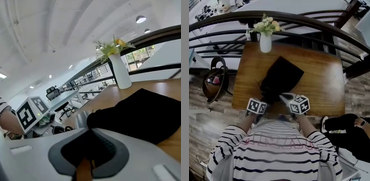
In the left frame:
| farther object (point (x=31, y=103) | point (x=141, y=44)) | point (x=141, y=44) |
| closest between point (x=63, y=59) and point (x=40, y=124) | point (x=40, y=124) |
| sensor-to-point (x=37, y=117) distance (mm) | 111 |
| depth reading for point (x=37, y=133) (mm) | 112 |
